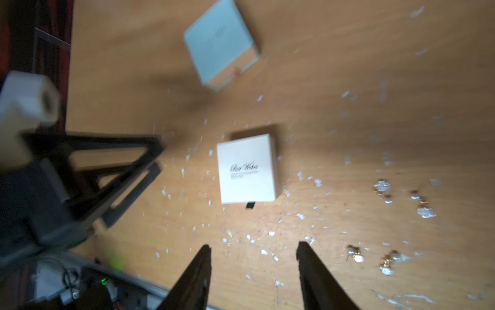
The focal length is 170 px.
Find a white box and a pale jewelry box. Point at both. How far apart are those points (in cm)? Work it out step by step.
White box: at (246, 158), depth ≈ 23.3 cm
Pale jewelry box: at (224, 52), depth ≈ 25.6 cm
Difference across the image ≈ 14.9 cm
Depth difference = 25.6 − 23.3 = 2.3 cm
Straight-line distance = √(difference across the image² + depth difference²) = √(14.9² + 2.3²) = 15.1 cm
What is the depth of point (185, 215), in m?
0.309
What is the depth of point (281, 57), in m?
0.258
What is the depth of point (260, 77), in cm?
26.9
